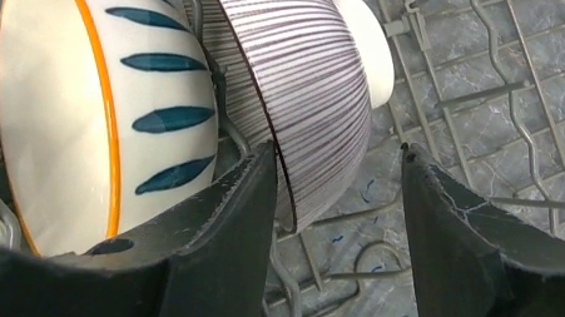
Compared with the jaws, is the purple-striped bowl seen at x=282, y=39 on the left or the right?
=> left
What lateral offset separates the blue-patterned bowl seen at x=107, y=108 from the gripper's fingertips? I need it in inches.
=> 2.4 in left.
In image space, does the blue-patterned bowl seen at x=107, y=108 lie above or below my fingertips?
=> In the image, the blue-patterned bowl seen at x=107, y=108 is above the fingertips.
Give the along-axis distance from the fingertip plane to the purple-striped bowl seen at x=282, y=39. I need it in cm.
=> 2.4 cm or so.
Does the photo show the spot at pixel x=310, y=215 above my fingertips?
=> No.
